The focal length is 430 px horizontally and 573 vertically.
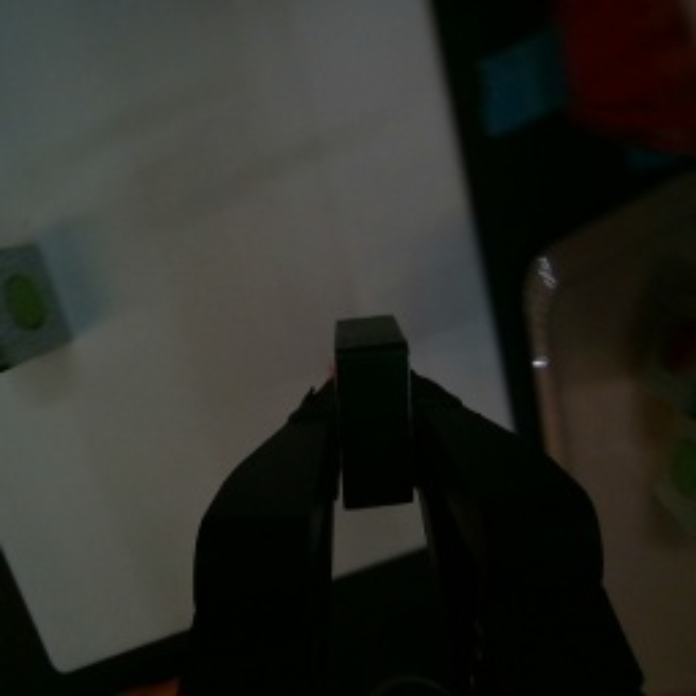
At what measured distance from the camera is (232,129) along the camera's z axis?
0.18 m

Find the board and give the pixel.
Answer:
(246,164)

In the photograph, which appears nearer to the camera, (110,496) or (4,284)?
(4,284)

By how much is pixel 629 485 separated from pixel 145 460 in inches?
9.46

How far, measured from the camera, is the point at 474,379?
0.20 m

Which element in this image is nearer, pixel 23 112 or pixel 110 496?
pixel 23 112

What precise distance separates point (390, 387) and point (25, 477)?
21.1 cm

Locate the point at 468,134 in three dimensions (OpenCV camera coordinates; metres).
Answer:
(0.050, -0.068, 0.180)

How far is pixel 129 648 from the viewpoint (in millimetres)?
235

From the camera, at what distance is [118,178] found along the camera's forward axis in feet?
0.62

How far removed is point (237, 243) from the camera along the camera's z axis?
0.19 meters

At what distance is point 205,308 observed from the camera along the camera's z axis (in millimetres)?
199

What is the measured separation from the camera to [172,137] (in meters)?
0.19

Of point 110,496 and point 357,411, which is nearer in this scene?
point 357,411

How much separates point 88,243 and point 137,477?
0.292 ft

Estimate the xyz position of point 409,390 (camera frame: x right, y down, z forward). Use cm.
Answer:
(1.6, 0.8, 11.6)

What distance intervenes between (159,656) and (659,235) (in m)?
0.30

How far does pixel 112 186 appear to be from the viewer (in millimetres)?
190
